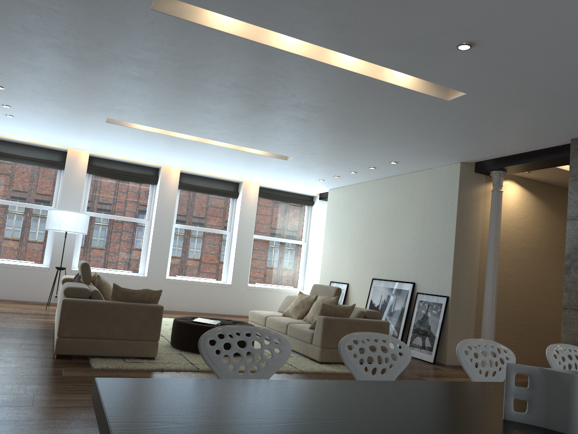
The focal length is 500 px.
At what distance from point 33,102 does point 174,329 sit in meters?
3.67

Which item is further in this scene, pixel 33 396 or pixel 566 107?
pixel 566 107

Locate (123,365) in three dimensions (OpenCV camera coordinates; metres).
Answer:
(-1.61, 1.44, 4.87)

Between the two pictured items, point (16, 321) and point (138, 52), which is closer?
point (138, 52)

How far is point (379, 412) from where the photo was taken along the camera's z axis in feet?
4.64

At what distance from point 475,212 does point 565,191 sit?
208cm

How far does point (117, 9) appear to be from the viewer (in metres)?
3.97

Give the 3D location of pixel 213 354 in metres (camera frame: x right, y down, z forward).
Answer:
(-0.32, 0.58, 2.09)

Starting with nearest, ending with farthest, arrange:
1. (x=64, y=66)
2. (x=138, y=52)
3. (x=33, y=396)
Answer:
(x=33, y=396), (x=138, y=52), (x=64, y=66)

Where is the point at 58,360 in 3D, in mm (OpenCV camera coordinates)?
(-2235, 1392, 4852)

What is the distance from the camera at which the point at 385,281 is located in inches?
345

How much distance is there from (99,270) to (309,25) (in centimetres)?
800

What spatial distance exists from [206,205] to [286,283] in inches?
106

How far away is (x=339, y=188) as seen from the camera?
10.7 meters

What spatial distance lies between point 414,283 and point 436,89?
3.84 m

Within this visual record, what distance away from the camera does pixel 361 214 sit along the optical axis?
32.2 feet

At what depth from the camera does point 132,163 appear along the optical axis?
10.6 m

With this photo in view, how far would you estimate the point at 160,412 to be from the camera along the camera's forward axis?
1.19m

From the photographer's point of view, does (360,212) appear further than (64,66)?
Yes

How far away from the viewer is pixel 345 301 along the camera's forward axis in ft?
32.4

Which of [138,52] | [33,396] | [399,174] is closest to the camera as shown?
[33,396]

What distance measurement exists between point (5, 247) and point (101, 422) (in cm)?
981

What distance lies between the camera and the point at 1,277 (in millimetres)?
9257
